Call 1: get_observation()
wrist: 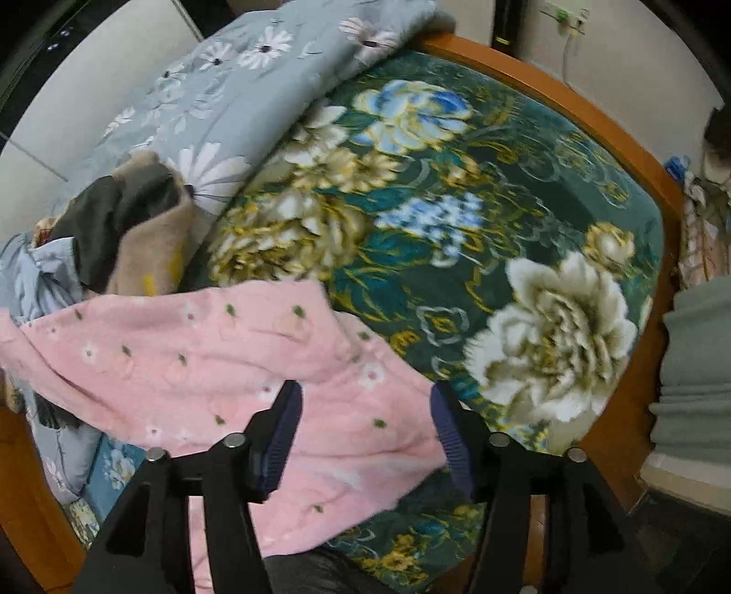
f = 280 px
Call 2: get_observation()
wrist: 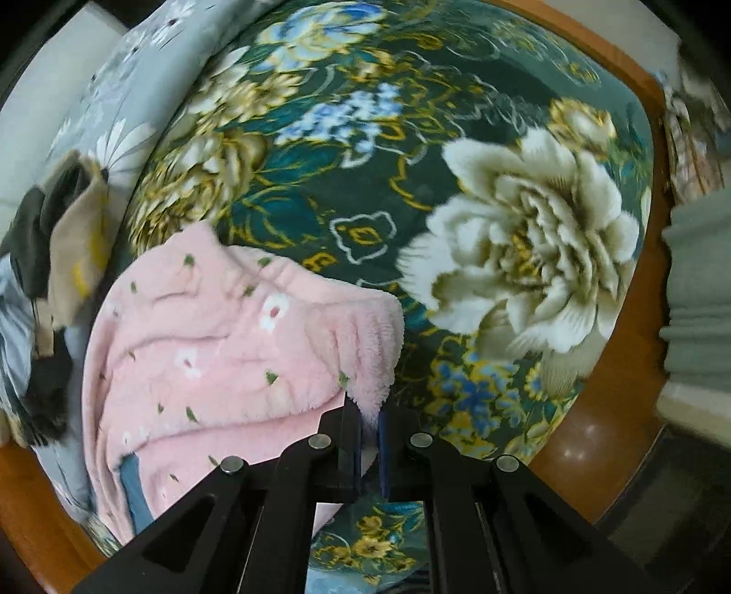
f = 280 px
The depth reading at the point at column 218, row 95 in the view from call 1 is 357 millimetres.
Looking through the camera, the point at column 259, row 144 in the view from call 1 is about 339 millimetres away.
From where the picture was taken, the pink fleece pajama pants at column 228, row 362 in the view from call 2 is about 187 millimetres away.
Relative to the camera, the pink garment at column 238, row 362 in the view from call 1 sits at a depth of 283 millimetres.
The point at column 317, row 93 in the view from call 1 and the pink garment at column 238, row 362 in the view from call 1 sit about 419 millimetres from each other.
